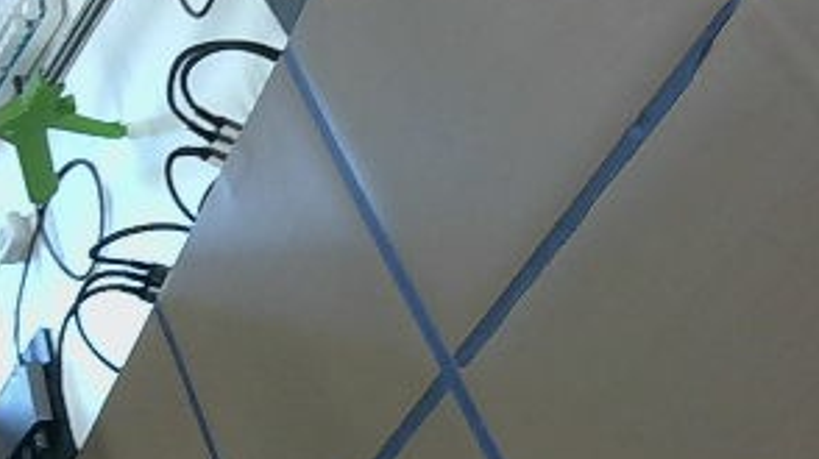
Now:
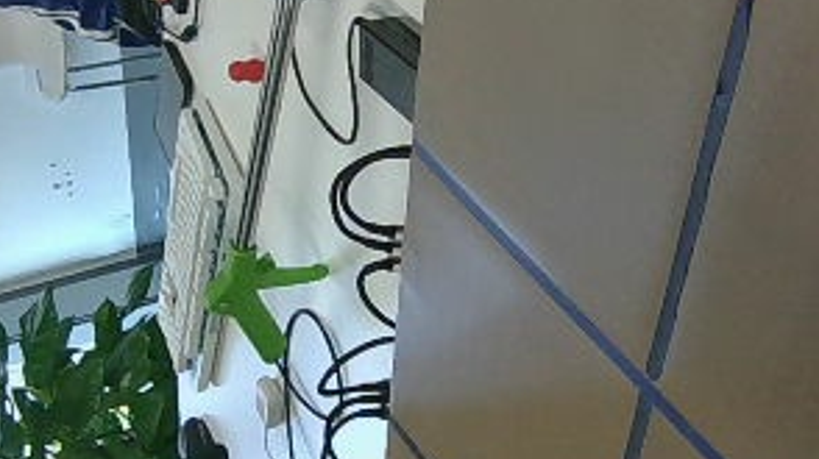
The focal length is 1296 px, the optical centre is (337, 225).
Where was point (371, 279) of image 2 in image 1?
[181, 162]
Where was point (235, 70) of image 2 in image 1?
out of view
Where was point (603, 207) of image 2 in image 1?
[470, 186]
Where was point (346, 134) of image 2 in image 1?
[196, 6]
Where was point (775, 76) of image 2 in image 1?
[703, 130]
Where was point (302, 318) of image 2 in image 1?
[79, 168]
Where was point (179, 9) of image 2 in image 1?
out of view
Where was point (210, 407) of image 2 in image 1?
out of view
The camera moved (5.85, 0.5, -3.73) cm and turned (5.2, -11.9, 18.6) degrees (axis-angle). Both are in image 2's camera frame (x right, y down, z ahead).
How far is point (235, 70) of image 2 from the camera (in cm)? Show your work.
Match in image 1: out of view, so can't triangulate
Estimated depth ≈ 119.3 cm
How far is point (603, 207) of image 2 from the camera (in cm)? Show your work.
Match in image 1: (470, 186)
Lens distortion: small
Corrected for the turn = (470, 186) rotated by (-5.2, 11.9, -18.6) degrees = (746, 216)
Shift in x = 746 − 603 = 143 px
Pixels from centre = 746 − 337 = 409 px
Depth = (focal length × move right − pixels from centre × move ahead) / shift = (1296 × 5.85 − 409 × (-3.73)) / 143 = (7581.6 − (-1525.57)) / 143 = 9107.17 / 143 = 63.7 cm
